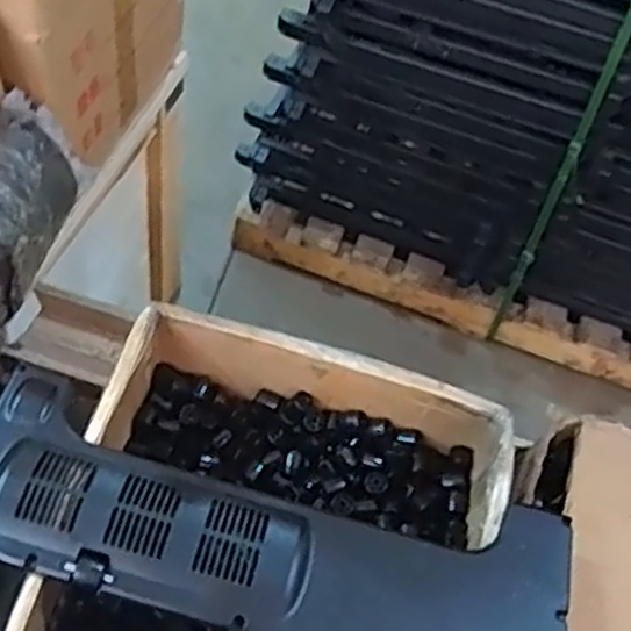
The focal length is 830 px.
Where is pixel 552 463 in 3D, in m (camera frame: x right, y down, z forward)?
(0.219, 0.138, 0.787)

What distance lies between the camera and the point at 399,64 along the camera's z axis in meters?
1.377

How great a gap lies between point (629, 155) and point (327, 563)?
3.154 feet

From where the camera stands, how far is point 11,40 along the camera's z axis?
2.634 feet

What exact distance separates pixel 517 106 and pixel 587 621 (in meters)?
0.900

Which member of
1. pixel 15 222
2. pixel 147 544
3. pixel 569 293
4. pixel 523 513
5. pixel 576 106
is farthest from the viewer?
pixel 569 293

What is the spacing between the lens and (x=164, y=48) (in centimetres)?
112.0

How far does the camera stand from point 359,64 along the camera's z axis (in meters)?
1.432

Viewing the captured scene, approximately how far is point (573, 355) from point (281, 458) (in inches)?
44.90

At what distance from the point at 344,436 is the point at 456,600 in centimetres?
21.1

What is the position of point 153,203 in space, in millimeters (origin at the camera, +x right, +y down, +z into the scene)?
(-255, -176, 1313)

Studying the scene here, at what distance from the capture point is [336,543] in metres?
0.650

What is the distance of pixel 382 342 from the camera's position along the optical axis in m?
1.874

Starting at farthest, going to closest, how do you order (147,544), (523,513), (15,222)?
(15,222) > (523,513) > (147,544)

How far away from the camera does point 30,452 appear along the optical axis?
0.639 metres

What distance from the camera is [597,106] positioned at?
49.64 inches

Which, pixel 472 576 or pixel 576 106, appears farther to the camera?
pixel 576 106

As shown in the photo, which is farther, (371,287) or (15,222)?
(371,287)

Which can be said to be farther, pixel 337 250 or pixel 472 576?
pixel 337 250

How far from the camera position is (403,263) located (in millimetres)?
1800

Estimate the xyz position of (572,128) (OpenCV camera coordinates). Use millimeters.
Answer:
(392, -285, 1345)

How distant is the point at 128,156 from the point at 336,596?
74.3 centimetres

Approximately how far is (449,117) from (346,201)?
424mm
